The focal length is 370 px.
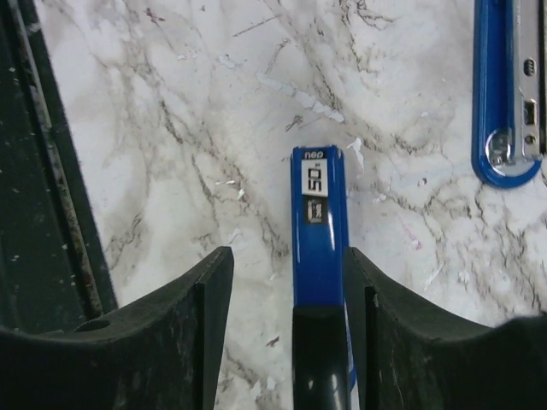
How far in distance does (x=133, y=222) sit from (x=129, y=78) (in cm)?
9.3

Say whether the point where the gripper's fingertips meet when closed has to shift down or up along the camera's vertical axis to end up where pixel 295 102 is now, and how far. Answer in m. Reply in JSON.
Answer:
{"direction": "up", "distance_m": 0.083}

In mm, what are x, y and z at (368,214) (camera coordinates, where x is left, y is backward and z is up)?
(-58, -220, -6)

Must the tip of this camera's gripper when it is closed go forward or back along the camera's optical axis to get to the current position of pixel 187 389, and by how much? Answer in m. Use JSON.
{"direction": "back", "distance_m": 0.059}

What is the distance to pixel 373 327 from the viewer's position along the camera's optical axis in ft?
0.284

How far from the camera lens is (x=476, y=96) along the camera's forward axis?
204mm

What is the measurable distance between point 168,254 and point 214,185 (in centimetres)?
5.4

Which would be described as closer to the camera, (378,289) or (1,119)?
(378,289)

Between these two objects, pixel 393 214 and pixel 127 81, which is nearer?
pixel 393 214

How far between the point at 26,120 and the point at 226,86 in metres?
0.138

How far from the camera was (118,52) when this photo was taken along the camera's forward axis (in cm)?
24.8

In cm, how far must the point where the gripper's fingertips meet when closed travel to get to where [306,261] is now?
3.6

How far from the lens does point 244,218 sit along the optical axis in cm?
23.3

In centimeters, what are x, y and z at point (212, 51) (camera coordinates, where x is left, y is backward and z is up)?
(3.8, -23.6, 9.6)

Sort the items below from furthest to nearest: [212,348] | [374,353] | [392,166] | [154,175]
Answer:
1. [154,175]
2. [392,166]
3. [212,348]
4. [374,353]

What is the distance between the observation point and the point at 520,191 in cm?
20.4

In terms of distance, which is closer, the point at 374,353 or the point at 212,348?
the point at 374,353

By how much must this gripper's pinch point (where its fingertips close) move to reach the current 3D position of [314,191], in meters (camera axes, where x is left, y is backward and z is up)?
(-0.014, -0.038, 0.026)

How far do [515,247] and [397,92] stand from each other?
0.376 feet

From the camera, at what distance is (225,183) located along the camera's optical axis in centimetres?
23.5

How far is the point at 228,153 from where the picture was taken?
0.235m

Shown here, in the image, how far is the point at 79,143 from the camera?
25.3cm

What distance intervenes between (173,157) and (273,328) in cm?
12.5

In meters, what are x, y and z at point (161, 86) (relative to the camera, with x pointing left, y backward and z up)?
(0.071, -0.242, 0.075)

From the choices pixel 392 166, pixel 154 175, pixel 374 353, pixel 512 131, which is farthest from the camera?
pixel 154 175

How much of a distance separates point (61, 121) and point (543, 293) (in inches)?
12.58

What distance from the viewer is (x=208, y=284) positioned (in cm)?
10.8
